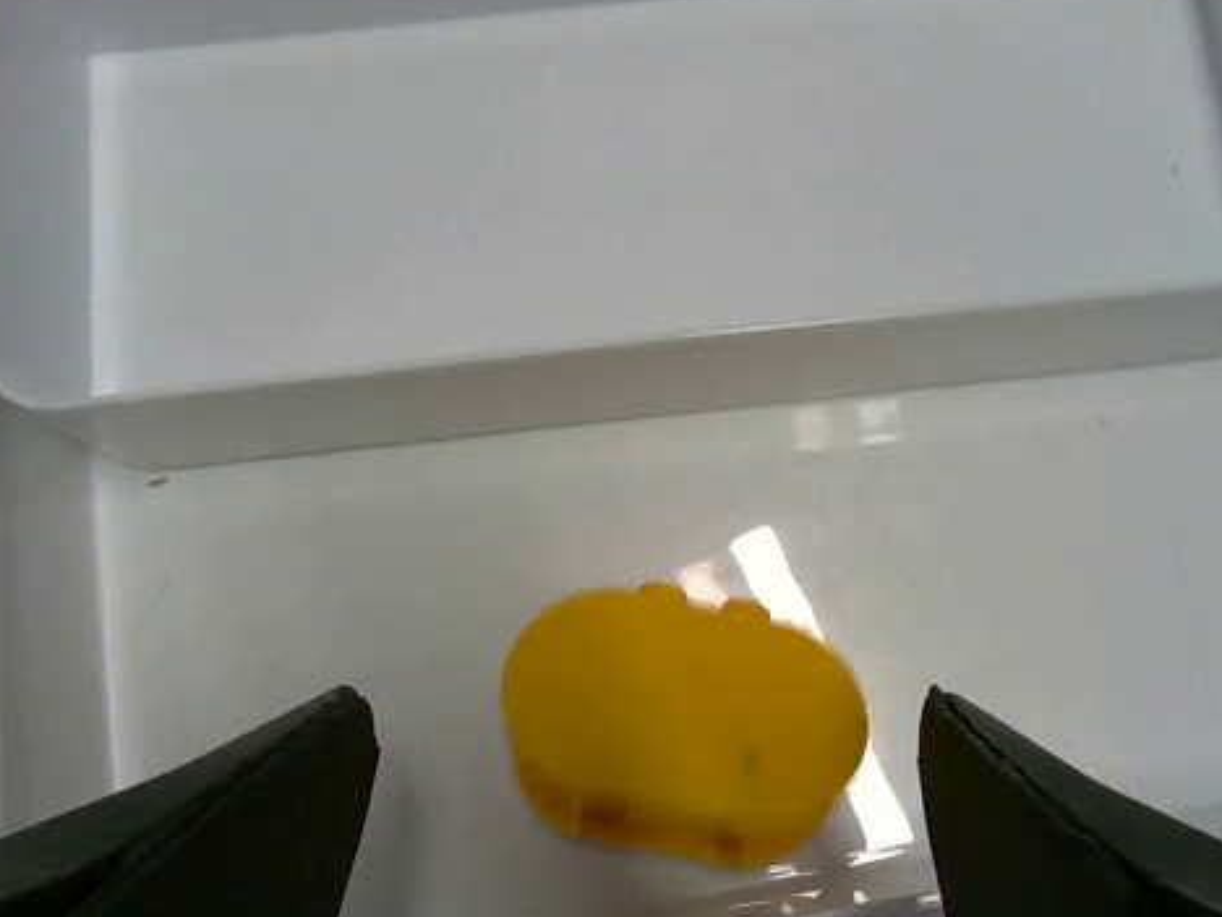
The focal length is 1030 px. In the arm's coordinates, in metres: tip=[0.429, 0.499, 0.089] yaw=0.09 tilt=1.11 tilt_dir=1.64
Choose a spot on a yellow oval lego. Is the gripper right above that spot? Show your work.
Yellow oval lego: pixel (682, 730)
Spot straight below the gripper: (646, 735)
Gap right in the image ≈ 0.006 m
Gap up in the image ≈ 0.000 m
Image right, in the arm's axes = (cos(yaw), sin(yaw)) = (cos(0.09), sin(0.09)) = (0.996, 0.090)
Image up, in the arm's axes = (-sin(yaw), cos(yaw)) = (-0.090, 0.996)
Move = gap right * image right + gap up * image up = 0.006 * (0.996, 0.090) + 0.000 * (-0.090, 0.996) = (0.006, 0.001) m
Target = tip + move = (0.429, 0.499) + (0.006, 0.001) = (0.435, 0.500) m
Distance to move = sqrt(0.006^2 + 0.001^2) = 0.006 m
Lined up (within 0.02 m)? 0.006 < 0.02, so yes
